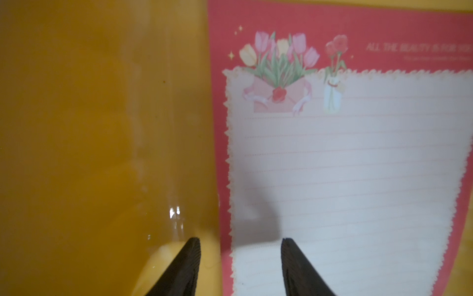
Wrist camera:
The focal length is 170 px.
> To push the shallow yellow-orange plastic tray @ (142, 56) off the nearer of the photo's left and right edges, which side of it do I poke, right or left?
Right
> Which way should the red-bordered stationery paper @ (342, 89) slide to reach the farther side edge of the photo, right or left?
Left
